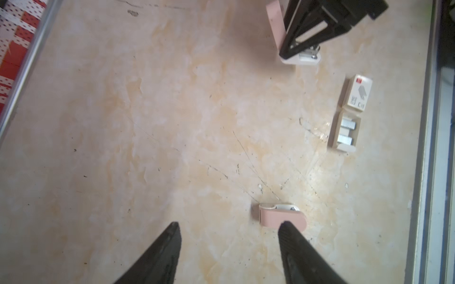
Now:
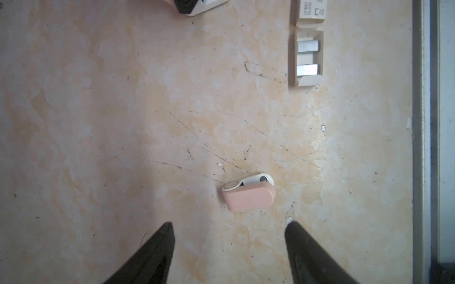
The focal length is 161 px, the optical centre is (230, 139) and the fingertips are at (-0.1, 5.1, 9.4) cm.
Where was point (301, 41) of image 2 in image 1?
[344, 118]
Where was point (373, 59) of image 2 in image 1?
[390, 149]
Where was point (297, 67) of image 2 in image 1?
[338, 135]
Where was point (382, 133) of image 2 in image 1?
[389, 205]
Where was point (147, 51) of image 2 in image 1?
[231, 83]
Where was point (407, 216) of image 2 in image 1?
[399, 282]
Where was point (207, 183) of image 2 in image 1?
[245, 197]
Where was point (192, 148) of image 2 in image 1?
[241, 165]
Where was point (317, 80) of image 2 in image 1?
[351, 149]
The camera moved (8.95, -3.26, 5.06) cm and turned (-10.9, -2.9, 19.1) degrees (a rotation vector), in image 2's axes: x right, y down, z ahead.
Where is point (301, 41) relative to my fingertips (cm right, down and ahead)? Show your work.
Match in image 1: (344, 118)
Lens distortion: small
Corrected for the turn = (344, 118) rotated by (10.9, 2.9, -19.1) degrees = (345, 42)
Disparity in x = 345 - 301 = 44 px
Pixels from centre = 345 - 230 = 115 px
Depth = (focal length * move right - pixels from centre * move ahead) / disparity = (161 * 8.95 - 115 * 5.06) / 44 = (1440.95 - 581.9) / 44 = 859.05 / 44 = 19.5 cm
Right of the camera: about 8.5 cm
Down from the camera: about -11.2 cm
Offset = (right, down, depth) - fingertips = (8.5, -11.2, 19.5) - (-0.1, 5.1, 9.4) = (8.6, -16.3, 10.1) cm
If I closed now, would that point be between the fingertips? no
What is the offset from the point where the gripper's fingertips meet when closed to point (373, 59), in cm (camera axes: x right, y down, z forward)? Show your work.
Match in image 1: (390, 149)
Lens distortion: small
Corrected for the turn = (390, 149) rotated by (10.9, 2.9, -19.1) degrees = (402, 59)
Disparity in x = 402 - 373 = 29 px
Pixels from centre = 402 - 230 = 172 px
Depth = (focal length * move right - pixels from centre * move ahead) / disparity = (161 * 8.95 - 172 * 5.06) / 29 = (1440.95 - 870.32) / 29 = 570.63 / 29 = 19.7 cm
Right of the camera: about 17.5 cm
Down from the camera: about -9.2 cm
Offset = (right, down, depth) - fingertips = (17.5, -9.2, 19.7) - (-0.1, 5.1, 9.4) = (17.6, -14.3, 10.3) cm
If I closed now, would that point be between the fingertips? no
